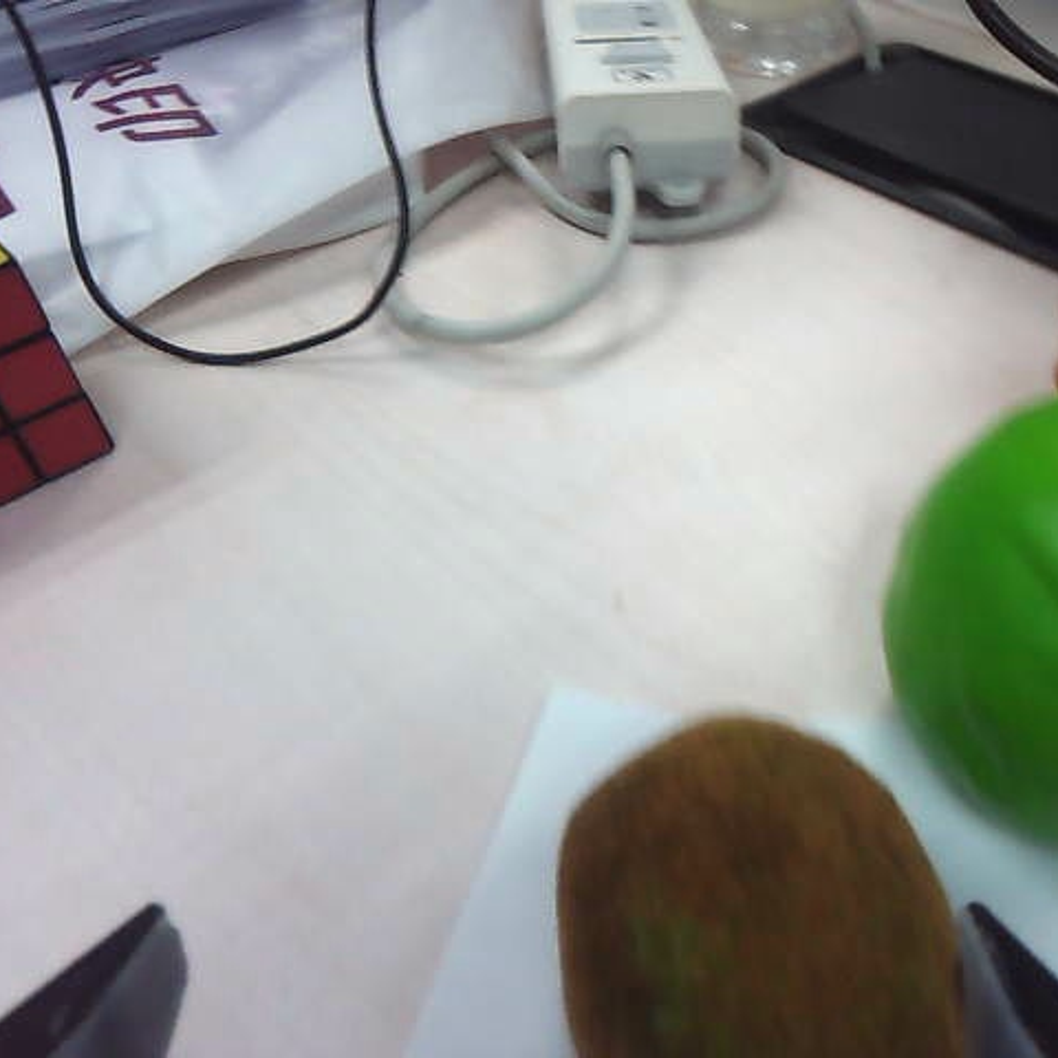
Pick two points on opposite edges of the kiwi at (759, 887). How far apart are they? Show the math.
True size ~ 5.3 cm
Endpoints: (556, 887), (942, 887)
Size in the image = 942 - 556 = 386 px
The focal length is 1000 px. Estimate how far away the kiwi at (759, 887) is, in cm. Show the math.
Distance from the camera = focal length * true size / size in the image = 1000 * 5.3 / 386 = 13.7 cm
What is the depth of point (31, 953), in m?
0.17
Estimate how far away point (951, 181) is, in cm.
34.8
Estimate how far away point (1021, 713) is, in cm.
15.6
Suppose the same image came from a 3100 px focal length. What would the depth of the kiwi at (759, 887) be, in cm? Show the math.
Distance from the camera = focal length * true size / size in the image = 3100 * 5.3 / 386 = 42.6 cm
